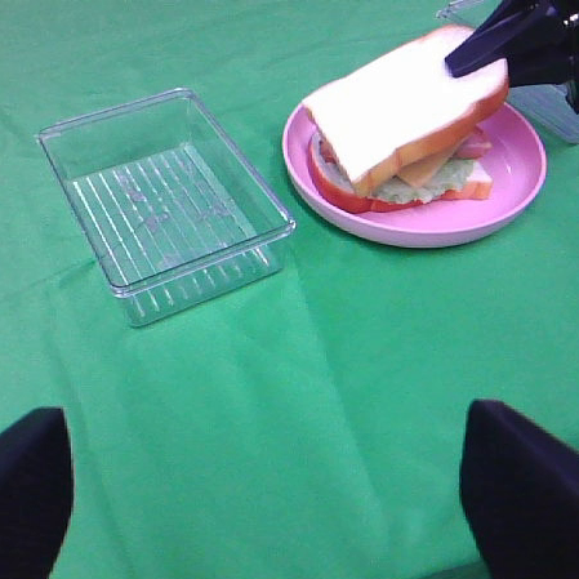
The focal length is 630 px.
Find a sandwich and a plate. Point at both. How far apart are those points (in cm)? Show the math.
Sandwich: at (400, 141), depth ≈ 45.6 cm
Plate: at (515, 161), depth ≈ 53.3 cm
Offset in the image plane ≈ 11.1 cm
Depth offset = 53.3 - 45.6 = 7.7 cm
Total distance = √(offset in the image plane² + depth offset²) = √(11.1² + 7.7²) = 13.5 cm
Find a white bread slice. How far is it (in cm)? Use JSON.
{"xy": [400, 110], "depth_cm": 46.7}
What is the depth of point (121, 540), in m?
0.35
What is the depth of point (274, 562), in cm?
33.9
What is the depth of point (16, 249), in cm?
48.8
